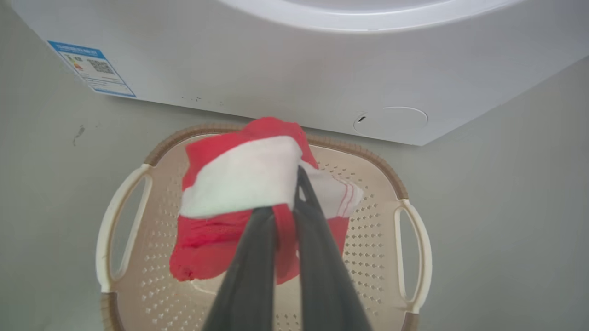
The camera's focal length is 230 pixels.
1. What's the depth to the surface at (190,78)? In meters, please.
Close to 0.322 meters.
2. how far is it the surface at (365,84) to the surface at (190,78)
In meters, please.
It comes to 0.243 meters.
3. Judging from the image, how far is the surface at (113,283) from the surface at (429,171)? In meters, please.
About 0.520 meters, straight-line.
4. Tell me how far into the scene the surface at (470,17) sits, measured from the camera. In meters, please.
0.194 meters, roughly.
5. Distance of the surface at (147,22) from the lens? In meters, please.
About 0.236 meters from the camera.
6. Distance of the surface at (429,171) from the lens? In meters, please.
The camera is 0.464 meters from the surface at (429,171).
